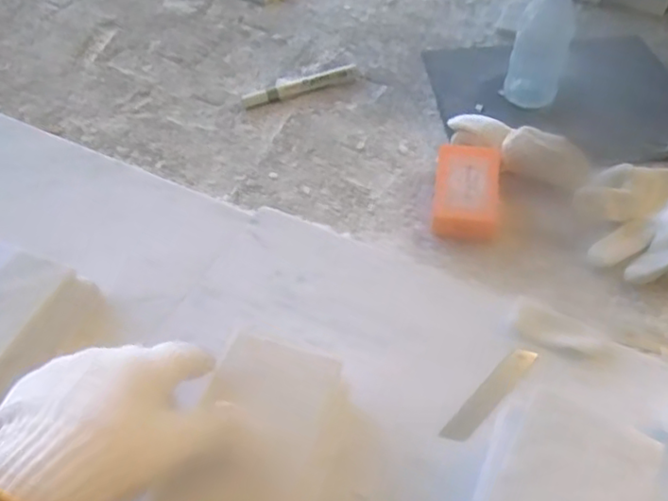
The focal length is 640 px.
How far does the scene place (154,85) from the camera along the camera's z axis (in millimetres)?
769

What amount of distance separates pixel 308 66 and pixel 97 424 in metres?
0.566

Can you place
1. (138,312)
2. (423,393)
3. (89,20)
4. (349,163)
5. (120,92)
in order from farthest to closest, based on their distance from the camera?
(89,20) > (120,92) > (349,163) > (138,312) > (423,393)

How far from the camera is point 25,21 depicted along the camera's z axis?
2.802 feet

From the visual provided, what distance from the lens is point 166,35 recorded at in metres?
0.824

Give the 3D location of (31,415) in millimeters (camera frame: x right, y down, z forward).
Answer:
(-146, 79, 315)

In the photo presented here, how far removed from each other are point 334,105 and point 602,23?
38.3 cm

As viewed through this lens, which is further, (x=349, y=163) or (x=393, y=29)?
(x=393, y=29)

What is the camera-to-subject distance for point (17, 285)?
48.8 centimetres

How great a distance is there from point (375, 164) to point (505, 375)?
0.895 ft

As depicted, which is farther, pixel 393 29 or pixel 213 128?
pixel 393 29

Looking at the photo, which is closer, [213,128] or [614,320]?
[614,320]

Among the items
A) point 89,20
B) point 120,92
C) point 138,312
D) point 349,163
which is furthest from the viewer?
point 89,20

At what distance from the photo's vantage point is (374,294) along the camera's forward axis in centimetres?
55.4

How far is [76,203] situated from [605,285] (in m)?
0.490

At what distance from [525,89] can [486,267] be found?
257 millimetres

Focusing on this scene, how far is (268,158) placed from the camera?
0.677 metres

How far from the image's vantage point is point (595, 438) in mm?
372

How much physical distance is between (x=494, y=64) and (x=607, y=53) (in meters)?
0.129

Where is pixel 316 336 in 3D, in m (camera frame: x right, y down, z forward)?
(-0.014, 0.070, 0.527)

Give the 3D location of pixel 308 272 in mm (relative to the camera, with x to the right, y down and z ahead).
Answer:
(-22, 19, 569)

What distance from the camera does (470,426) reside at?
465 millimetres

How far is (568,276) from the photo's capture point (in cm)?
55.6
